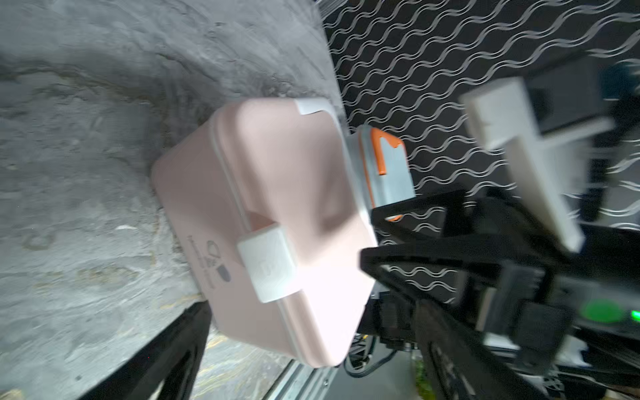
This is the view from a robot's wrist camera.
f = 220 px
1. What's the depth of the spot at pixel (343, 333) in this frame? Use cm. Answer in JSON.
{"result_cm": 19.4}
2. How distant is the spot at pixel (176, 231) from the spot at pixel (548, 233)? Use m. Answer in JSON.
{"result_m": 0.292}
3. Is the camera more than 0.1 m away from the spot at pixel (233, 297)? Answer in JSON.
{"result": true}
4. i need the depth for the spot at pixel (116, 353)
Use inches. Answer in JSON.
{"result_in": 7.2}
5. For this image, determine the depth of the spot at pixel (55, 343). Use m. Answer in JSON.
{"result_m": 0.160}
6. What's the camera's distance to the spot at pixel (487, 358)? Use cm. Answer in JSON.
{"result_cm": 6.3}
